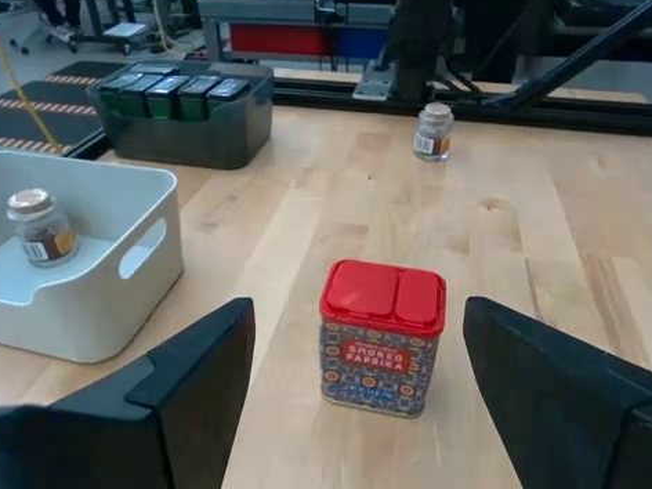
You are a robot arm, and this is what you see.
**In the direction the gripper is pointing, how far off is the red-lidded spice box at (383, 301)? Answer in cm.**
about 11 centimetres

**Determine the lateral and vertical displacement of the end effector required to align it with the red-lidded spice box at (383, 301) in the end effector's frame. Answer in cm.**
3 centimetres right, 5 centimetres down

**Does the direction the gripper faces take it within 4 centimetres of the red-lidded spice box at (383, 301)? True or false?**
false

